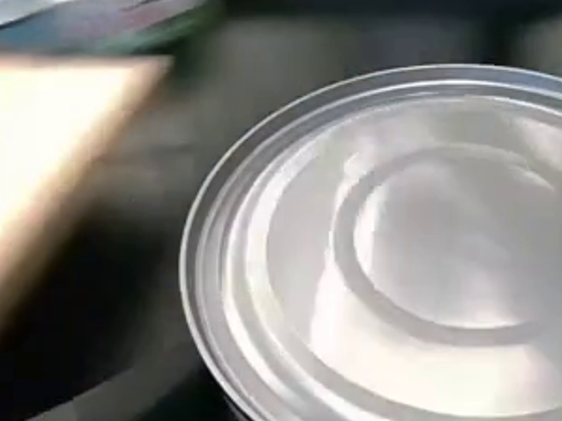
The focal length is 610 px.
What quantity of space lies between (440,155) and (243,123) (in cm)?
25.3

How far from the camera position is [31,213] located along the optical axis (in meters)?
0.24

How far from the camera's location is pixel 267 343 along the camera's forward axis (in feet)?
0.26

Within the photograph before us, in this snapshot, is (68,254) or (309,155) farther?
(68,254)

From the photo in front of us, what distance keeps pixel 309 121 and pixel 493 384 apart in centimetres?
5.2

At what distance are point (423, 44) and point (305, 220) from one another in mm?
314

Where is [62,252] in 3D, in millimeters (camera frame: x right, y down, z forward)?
(-92, 19, 287)

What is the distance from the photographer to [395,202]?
9.0 cm

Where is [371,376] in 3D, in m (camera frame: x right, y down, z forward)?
(0.011, 0.021, 0.074)

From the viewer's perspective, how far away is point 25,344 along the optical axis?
0.25 metres

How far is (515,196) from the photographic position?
87 millimetres

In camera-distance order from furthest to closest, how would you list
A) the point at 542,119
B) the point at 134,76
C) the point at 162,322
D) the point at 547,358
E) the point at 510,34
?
the point at 510,34 → the point at 134,76 → the point at 162,322 → the point at 542,119 → the point at 547,358

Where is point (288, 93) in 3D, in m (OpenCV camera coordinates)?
(0.006, -0.066, 0.356)

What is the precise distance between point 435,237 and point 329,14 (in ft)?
1.20

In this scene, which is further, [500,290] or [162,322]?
[162,322]

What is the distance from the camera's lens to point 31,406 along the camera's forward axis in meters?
0.23

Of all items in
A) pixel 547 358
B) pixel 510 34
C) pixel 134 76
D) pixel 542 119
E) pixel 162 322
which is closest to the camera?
pixel 547 358

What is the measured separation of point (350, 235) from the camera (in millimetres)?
88

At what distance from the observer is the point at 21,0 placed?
16.96 inches

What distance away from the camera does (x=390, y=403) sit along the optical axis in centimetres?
7.1

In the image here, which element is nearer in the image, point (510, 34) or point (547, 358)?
point (547, 358)

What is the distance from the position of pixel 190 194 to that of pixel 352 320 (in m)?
0.23

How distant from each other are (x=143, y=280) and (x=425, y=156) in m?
0.19
